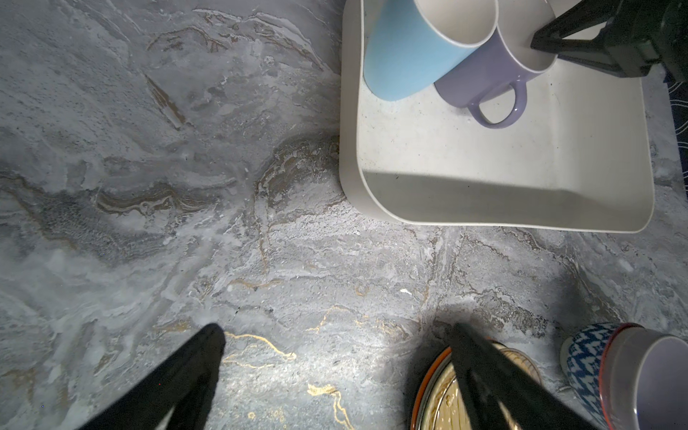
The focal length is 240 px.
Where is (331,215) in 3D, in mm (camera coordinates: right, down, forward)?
(-7, 13, 245)

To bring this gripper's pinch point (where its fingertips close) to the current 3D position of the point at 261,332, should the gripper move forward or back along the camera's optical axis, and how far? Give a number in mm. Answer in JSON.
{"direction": "forward", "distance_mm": 121}

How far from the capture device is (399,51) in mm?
199

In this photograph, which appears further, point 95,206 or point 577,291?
point 577,291

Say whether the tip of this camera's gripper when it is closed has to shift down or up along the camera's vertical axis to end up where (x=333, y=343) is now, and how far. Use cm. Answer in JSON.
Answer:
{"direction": "down", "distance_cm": 7.7}

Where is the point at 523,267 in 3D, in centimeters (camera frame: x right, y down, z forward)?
(23.9, 8.0, 31.0)

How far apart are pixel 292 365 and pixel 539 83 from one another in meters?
0.471

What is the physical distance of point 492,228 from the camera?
30.2 cm

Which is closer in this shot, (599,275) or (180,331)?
(180,331)

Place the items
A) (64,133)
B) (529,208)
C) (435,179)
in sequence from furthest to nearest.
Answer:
(529,208) > (435,179) > (64,133)

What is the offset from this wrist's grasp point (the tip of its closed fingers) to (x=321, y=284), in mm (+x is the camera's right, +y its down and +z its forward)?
(-16, 24, 141)

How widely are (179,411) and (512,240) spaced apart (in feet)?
1.180

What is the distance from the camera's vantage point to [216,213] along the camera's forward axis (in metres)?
0.215

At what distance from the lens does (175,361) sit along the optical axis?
79 mm

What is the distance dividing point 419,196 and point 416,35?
14.8cm

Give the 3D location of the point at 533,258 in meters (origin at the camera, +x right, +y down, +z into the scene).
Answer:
(0.257, 0.070, 0.317)

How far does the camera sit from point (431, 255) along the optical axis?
0.274 metres

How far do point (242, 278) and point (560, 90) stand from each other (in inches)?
19.48

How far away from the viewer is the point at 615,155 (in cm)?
30.5

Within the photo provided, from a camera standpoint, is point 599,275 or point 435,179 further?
point 599,275

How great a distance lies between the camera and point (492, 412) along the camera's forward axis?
6.3 centimetres

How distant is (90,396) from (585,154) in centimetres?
58.2

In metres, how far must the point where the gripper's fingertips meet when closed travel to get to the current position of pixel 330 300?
0.147

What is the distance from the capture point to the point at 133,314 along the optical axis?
19.1 centimetres

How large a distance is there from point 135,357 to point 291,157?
0.650 feet

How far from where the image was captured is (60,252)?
0.597 ft

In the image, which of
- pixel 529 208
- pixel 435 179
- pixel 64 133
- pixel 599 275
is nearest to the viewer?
pixel 64 133
